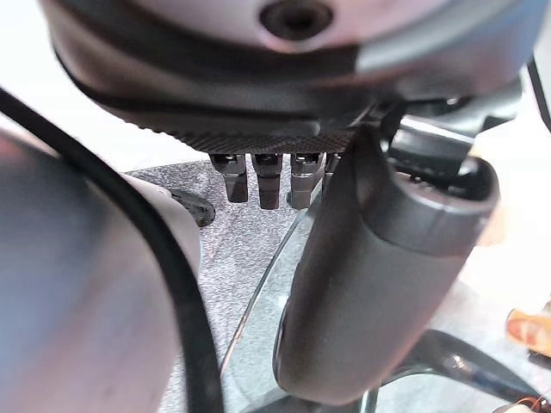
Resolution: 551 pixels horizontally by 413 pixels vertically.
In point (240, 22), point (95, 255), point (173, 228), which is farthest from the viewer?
point (173, 228)

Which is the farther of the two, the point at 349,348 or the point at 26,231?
the point at 349,348

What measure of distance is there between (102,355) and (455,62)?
0.331 ft

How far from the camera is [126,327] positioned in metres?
0.073

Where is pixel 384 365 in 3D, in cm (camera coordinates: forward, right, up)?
(7.9, 3.0, -4.5)

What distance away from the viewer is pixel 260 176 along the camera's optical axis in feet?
0.526

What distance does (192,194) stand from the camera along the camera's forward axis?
22.50 inches

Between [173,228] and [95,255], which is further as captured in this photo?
[173,228]

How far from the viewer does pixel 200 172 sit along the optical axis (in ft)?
1.872

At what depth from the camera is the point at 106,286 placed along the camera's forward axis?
0.211 ft

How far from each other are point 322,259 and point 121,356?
0.204ft

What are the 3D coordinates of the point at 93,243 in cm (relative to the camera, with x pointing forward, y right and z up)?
(6.2, -4.6, -0.6)

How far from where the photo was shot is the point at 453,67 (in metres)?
0.044

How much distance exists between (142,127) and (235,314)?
2.156ft

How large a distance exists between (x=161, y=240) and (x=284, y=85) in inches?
2.03

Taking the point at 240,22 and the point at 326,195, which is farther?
the point at 326,195

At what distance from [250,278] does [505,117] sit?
638mm

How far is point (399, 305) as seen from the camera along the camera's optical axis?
66mm

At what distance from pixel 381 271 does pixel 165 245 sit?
57 millimetres

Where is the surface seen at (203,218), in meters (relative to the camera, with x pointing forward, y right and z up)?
(0.579, -0.187, 0.000)

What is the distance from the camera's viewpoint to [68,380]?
0.081 m

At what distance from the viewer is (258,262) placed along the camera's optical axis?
2.143 ft

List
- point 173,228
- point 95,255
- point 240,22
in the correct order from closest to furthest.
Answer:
point 240,22 < point 95,255 < point 173,228
